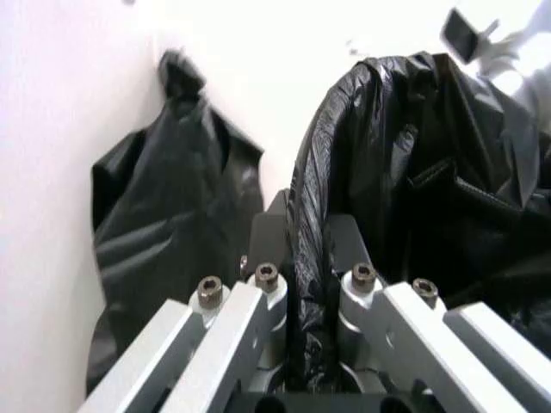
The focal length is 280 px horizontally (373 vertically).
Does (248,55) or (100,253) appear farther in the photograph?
(248,55)

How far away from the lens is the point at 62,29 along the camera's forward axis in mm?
315

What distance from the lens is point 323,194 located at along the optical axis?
0.112 m

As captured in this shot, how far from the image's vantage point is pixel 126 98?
0.357 meters

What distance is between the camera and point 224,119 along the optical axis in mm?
447

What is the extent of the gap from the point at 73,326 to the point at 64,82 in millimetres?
210

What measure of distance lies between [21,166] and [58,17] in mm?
132

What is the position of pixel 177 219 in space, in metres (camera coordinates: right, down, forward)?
(-0.131, 0.014, 0.380)

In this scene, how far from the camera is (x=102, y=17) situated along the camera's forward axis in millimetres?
339

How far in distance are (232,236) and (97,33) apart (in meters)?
0.267

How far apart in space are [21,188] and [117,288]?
125mm

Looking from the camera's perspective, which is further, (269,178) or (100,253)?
(269,178)

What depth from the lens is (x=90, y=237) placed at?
332 millimetres

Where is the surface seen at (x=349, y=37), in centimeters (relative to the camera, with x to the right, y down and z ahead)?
(18.2, -30.4, 66.8)

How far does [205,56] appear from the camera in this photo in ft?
1.403

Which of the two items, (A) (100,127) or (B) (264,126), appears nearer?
(A) (100,127)

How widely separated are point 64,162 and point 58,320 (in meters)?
0.134

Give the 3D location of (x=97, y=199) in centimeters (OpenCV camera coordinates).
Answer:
(-21.3, -0.6, 33.5)

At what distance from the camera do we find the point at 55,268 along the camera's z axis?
1.012 feet

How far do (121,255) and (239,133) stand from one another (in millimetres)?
224

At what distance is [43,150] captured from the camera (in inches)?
11.92
